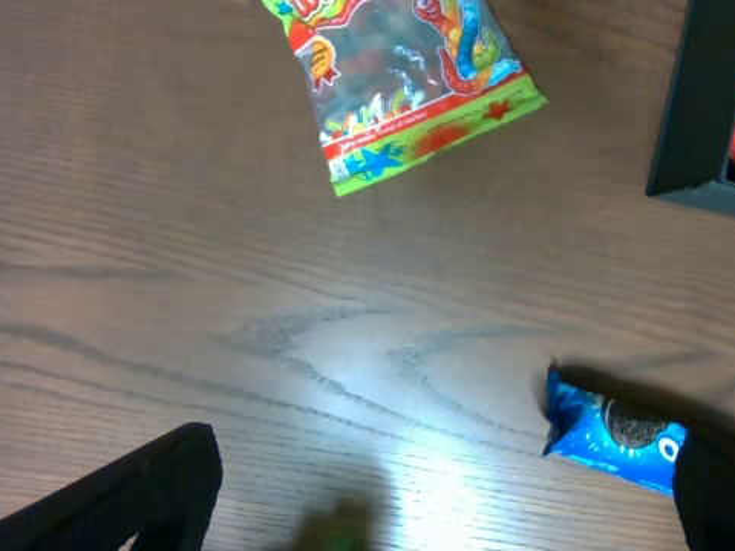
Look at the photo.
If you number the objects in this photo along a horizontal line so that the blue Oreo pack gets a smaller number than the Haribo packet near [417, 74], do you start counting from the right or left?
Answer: Right.
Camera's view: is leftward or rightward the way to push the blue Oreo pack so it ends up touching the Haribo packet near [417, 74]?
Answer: Leftward.
